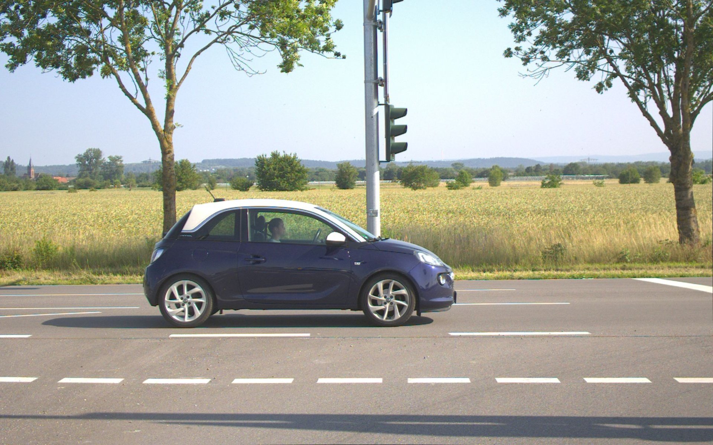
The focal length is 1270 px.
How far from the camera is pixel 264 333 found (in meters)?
14.1

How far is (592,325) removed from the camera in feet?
48.3

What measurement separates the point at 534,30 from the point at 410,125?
1119 centimetres

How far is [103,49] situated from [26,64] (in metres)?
2.68

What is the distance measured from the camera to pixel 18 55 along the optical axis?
34.9m

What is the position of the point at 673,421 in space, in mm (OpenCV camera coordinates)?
(2103, 1332, 8375)

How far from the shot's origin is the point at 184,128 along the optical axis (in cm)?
3403

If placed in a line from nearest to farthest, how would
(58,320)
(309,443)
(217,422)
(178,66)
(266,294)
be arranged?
1. (309,443)
2. (217,422)
3. (266,294)
4. (58,320)
5. (178,66)

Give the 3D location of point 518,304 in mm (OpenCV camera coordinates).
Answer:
(2312, 1202, 17860)

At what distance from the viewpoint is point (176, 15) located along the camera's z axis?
3412 cm

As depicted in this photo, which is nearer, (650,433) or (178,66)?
(650,433)

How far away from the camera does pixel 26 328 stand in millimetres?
14794

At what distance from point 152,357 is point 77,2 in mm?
23075

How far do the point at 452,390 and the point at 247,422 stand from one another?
197 centimetres

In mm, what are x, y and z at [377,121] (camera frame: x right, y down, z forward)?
(470, -1951, 25792)

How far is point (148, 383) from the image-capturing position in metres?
10.2

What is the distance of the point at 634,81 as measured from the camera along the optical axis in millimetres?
35552

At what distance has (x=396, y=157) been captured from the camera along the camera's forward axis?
84.9 feet

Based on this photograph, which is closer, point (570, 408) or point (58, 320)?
point (570, 408)

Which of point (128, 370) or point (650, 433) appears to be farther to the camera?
point (128, 370)

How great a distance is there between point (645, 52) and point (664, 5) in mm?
2946

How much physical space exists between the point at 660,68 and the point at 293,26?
9.91m

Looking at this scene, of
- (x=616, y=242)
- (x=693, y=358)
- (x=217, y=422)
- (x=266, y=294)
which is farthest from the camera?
(x=616, y=242)
